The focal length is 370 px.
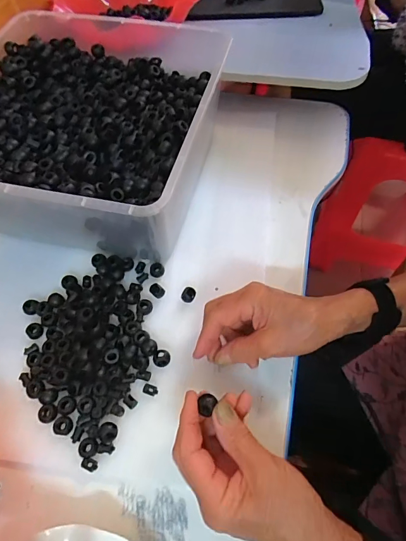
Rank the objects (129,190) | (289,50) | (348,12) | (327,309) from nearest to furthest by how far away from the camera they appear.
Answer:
1. (327,309)
2. (129,190)
3. (289,50)
4. (348,12)

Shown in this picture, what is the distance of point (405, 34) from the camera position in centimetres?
61.4

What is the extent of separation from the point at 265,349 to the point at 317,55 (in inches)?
18.17

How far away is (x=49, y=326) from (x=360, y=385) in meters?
0.38

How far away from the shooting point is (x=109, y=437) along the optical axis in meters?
0.36

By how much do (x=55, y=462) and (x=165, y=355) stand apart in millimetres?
139

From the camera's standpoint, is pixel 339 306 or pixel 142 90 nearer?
pixel 339 306

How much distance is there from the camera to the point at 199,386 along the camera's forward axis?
0.39m

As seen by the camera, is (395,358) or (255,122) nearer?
(395,358)

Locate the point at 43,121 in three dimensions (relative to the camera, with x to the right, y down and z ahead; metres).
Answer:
(-0.186, -0.176, 0.435)

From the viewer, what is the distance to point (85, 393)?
15.02 inches

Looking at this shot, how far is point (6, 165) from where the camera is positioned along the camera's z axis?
406 mm

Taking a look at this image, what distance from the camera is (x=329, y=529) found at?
26.7cm

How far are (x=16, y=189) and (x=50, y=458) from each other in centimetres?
25.5

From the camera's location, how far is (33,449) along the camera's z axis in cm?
37.1

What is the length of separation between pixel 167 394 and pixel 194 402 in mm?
79

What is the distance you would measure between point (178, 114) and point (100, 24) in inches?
8.04

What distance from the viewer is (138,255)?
1.466 feet

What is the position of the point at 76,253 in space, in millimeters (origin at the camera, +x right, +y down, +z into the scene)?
(-155, -23, 464)

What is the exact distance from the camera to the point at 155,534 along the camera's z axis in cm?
33.4

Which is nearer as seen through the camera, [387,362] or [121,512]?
[121,512]

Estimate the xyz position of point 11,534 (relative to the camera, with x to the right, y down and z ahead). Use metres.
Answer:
(-0.167, 0.231, 0.343)

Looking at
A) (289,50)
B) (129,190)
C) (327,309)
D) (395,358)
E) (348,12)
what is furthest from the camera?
(348,12)
